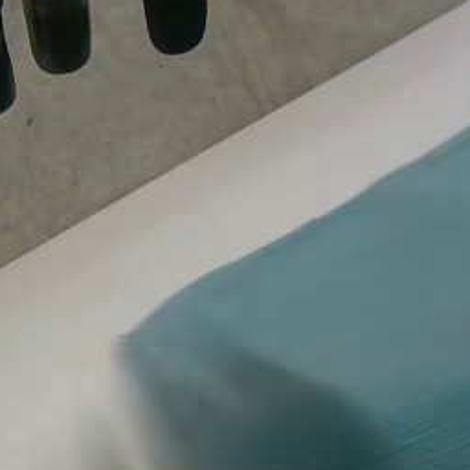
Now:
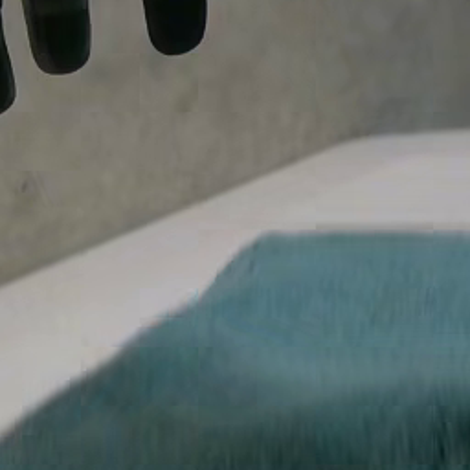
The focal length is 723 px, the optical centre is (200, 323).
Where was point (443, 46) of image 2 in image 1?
out of view
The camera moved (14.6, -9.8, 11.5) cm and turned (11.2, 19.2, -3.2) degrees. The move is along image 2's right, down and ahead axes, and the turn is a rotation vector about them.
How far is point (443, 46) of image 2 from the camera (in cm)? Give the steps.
Same point in image 1: out of view, so can't triangulate
Depth: about 100.0 cm
